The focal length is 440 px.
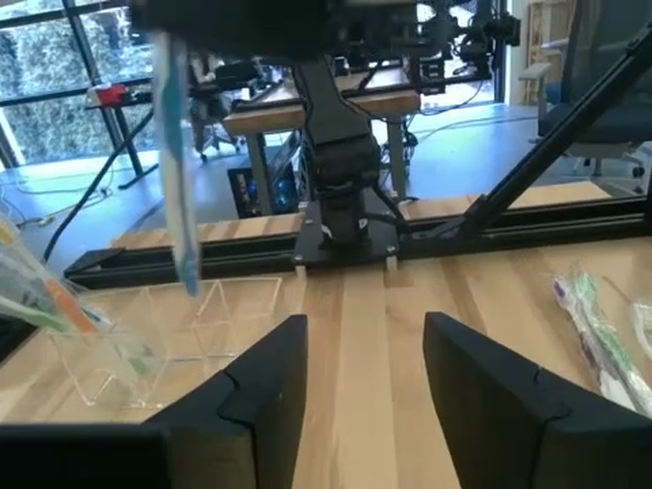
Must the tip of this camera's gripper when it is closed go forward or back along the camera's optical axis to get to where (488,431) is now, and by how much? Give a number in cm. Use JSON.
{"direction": "back", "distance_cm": 3.6}

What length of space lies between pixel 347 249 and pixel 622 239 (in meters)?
0.312

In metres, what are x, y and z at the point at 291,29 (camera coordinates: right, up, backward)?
(-0.016, 0.100, -0.206)

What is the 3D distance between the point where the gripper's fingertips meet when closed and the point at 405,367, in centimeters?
27.2

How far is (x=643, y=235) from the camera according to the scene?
489 mm

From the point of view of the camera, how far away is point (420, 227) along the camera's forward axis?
551 mm

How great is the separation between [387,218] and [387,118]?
129.5 centimetres

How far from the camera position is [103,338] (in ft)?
1.104

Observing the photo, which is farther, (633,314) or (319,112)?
(319,112)

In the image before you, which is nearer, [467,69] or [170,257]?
[170,257]

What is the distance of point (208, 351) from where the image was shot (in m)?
0.424

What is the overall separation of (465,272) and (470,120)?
375.2 cm

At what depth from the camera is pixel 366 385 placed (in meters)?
0.352

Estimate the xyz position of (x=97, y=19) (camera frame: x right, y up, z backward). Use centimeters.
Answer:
(-217.8, 214.0, -418.8)

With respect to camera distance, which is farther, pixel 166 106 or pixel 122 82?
pixel 122 82

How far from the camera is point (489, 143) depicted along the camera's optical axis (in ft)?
11.358

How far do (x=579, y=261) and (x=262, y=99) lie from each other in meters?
1.729

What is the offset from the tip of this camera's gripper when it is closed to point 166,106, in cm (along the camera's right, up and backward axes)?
(-8.0, 7.9, -8.0)

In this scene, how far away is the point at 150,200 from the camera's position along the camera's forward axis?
140.44 inches

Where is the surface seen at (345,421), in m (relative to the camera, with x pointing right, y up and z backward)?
(0.015, -0.131, -0.322)

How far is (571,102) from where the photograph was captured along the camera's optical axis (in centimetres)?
231.6

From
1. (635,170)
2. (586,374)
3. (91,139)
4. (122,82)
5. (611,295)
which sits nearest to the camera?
(586,374)

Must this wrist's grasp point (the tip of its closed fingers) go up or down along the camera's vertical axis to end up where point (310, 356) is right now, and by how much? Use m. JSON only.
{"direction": "down", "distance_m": 0.080}

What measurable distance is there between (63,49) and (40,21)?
0.301 m

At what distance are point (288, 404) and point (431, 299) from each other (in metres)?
0.384

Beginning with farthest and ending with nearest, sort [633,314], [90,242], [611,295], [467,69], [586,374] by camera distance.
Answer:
[90,242] → [467,69] → [611,295] → [633,314] → [586,374]

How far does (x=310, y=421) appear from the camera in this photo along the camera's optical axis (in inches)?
12.88
